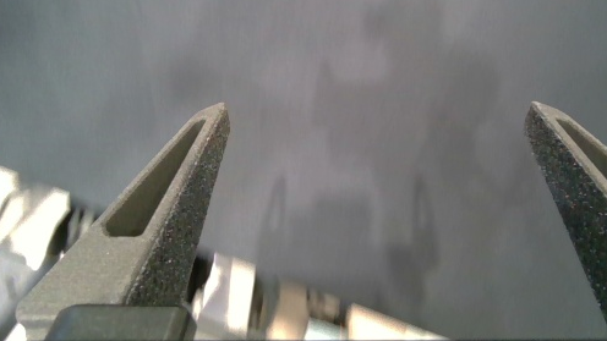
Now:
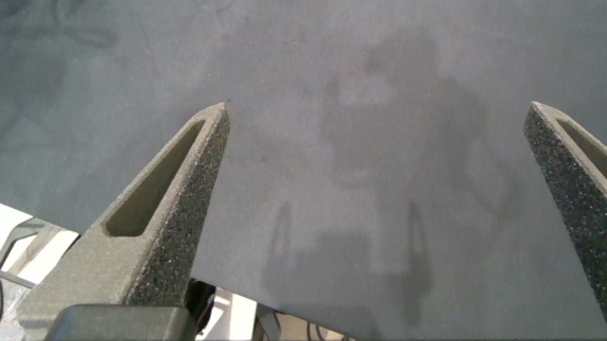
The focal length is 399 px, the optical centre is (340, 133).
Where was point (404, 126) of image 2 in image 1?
[413, 88]
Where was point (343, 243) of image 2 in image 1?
[343, 211]
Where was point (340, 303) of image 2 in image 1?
[339, 272]
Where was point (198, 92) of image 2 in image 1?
[190, 44]
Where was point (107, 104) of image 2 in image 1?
[90, 55]
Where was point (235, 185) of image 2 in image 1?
[230, 146]
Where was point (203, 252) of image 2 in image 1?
hidden
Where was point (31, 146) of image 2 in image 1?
[8, 98]
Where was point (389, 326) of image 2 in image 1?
[389, 297]
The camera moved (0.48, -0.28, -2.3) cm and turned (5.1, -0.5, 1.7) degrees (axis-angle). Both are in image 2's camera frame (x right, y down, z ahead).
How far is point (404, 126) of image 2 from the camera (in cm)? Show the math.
Same point in image 1: (413, 88)
Lens distortion: small
Corrected for the turn = (413, 88) rotated by (-5.1, 0.5, -1.7) degrees = (415, 121)
Shift in x = 415 − 404 = 11 px
Pixels from centre = 415 − 340 = 75 px
Depth = (focal length × move right − pixels from centre × move ahead) ÷ shift = (399 × 0.48 − 75 × (-2.3)) ÷ 11 = (191.52 − (-172.5)) ÷ 11 = 364.02 ÷ 11 = 33.1 cm
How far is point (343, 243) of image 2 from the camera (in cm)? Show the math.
Same point in image 1: (343, 211)
Lens distortion: small
Corrected for the turn = (343, 211) rotated by (-5.1, 0.5, -1.7) degrees = (349, 248)
Shift in x = 349 − 343 = 6 px, too small to triangulate
Depth ≈ 31.5 cm
